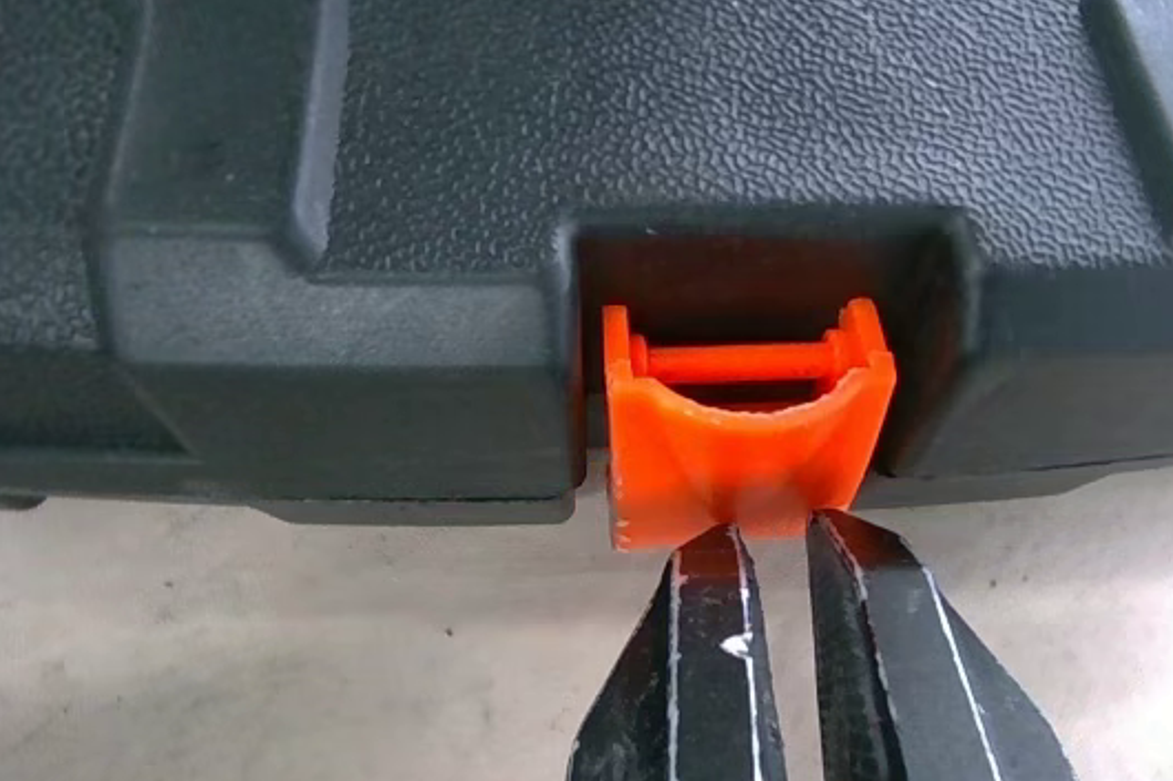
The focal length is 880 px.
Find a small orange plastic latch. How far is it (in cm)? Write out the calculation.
Position in the image: (698, 467)
Opposite edges: (608, 427), (880, 420)
Size in the image = √((880 − 608)² + (427 − 420)²) = 272 px
Physical size ≈ 2.7 cm
Distance = focal length × physical size / size in the image = 880 × 2.7 / 272 = 8.7 cm
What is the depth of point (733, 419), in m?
0.080
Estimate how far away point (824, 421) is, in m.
0.082
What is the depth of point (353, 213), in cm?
7.4
